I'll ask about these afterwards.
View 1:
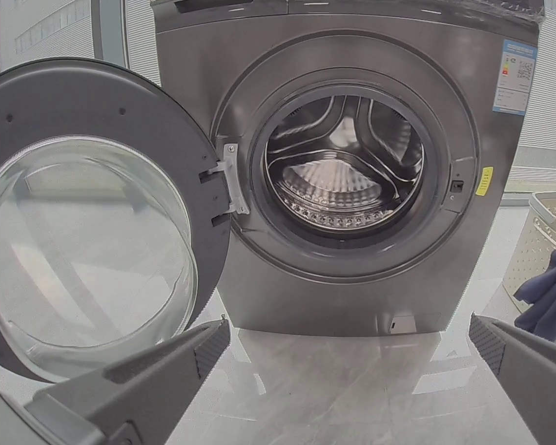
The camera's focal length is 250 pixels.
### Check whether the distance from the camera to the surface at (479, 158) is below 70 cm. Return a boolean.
true

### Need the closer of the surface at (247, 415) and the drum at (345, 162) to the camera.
the surface at (247, 415)

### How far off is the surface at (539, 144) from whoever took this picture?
85.7 cm

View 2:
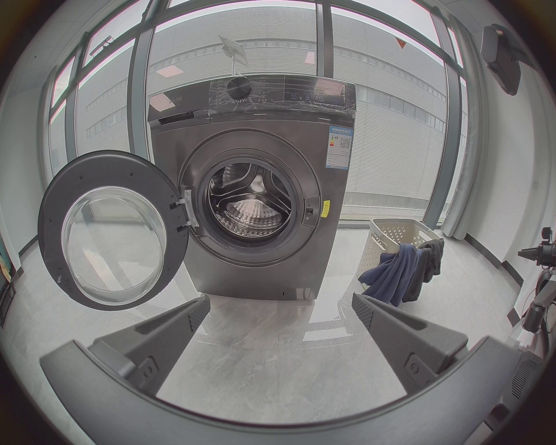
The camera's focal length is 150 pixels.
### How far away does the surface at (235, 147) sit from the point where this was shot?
37.1 cm

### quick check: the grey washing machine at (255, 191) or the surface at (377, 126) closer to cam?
the grey washing machine at (255, 191)

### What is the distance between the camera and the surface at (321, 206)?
43.9 cm

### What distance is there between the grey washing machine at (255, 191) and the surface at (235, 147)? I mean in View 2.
36.0 cm

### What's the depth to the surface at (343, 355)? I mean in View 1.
62.2 cm

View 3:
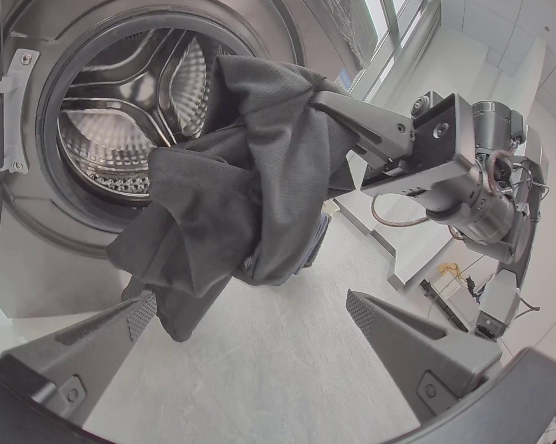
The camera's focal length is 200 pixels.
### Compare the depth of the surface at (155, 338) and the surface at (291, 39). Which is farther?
the surface at (155, 338)

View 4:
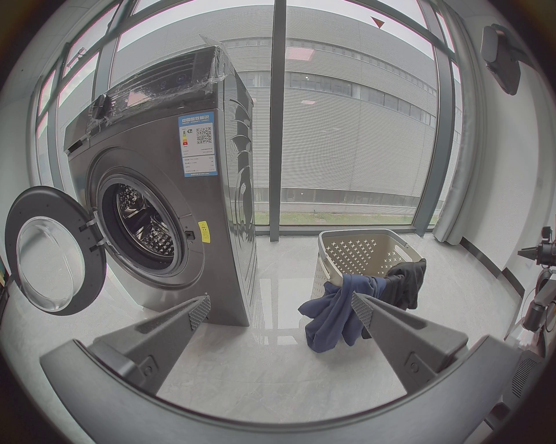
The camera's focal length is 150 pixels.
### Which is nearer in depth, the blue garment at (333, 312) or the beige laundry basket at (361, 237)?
the blue garment

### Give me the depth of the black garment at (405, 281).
37.4 cm

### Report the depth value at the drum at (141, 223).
53.8 cm

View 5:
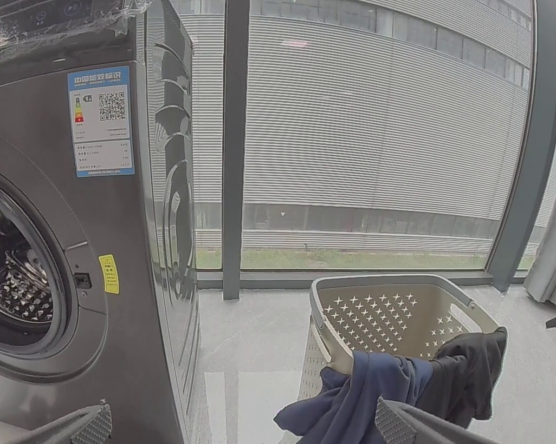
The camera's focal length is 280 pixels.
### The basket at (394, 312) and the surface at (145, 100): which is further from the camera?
the basket at (394, 312)

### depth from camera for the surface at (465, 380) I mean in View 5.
41.5 cm

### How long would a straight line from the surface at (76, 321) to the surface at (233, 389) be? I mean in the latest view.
50.9 cm

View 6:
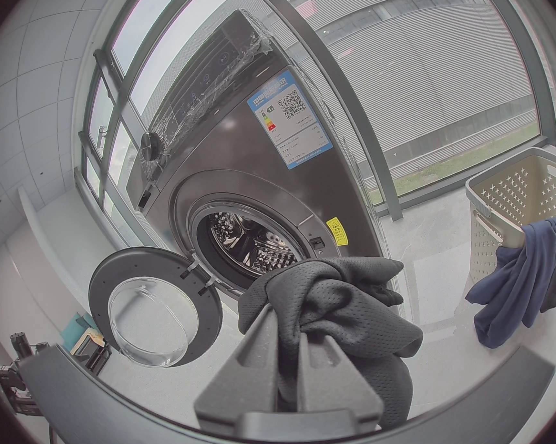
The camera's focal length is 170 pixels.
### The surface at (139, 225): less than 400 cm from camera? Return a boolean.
true

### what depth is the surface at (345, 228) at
25.0 cm

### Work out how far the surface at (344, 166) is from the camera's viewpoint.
20.1 cm

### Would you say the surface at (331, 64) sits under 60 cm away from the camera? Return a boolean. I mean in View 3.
true

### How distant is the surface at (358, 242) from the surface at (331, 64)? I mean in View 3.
196.9 cm

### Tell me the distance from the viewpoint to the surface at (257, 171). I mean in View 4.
99.2 cm

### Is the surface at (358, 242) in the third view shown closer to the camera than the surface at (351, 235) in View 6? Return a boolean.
false

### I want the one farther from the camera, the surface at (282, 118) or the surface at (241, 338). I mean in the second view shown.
the surface at (241, 338)

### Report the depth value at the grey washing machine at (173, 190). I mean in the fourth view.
26.9 cm

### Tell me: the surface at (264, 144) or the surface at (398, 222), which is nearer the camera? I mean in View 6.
the surface at (264, 144)

